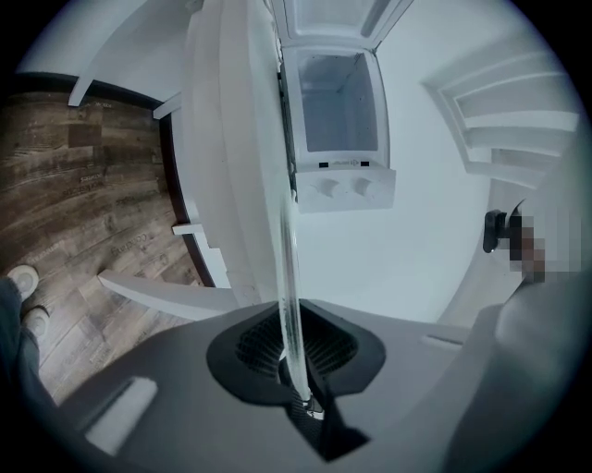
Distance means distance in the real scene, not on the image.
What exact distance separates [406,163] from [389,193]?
536 millimetres

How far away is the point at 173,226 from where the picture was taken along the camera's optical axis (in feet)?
2.24

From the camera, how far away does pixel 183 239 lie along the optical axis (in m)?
0.77

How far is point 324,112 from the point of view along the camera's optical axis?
0.844ft

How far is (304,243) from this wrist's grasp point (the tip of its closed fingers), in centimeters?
63.7

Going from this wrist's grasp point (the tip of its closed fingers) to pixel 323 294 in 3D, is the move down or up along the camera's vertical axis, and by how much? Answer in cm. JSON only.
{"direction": "down", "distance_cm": 33.5}

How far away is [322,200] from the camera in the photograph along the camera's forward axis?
12.13 inches

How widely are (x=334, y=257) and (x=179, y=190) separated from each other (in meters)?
0.96

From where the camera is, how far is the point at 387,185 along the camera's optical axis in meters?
0.28

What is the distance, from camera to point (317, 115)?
26.1cm

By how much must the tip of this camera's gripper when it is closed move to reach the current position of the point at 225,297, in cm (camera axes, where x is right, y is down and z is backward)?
(-12.0, 5.0, -9.4)

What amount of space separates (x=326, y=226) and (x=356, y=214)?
166mm

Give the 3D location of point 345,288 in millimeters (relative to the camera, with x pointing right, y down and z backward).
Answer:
(328, 349, -826)

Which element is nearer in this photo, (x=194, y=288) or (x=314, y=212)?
(x=194, y=288)

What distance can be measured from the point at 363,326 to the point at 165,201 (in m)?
0.99

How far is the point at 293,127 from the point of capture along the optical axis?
27.3cm

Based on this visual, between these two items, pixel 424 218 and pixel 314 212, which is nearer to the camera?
pixel 314 212

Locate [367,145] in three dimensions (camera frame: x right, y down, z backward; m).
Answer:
(0.176, -0.213, -0.279)

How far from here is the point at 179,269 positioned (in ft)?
2.37

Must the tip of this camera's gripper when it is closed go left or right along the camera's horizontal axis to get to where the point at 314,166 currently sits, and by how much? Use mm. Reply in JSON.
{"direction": "right", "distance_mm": 41}

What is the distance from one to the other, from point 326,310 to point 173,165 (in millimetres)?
971

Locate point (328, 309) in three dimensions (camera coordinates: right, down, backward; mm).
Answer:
(24, 52, -87)

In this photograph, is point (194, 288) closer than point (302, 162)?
Yes

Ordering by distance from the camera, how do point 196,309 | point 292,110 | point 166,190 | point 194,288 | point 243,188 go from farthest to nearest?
point 166,190, point 292,110, point 194,288, point 196,309, point 243,188

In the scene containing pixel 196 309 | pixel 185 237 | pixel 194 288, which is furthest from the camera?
pixel 185 237

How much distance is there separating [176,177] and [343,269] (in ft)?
3.63

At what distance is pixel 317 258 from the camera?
30.40 inches
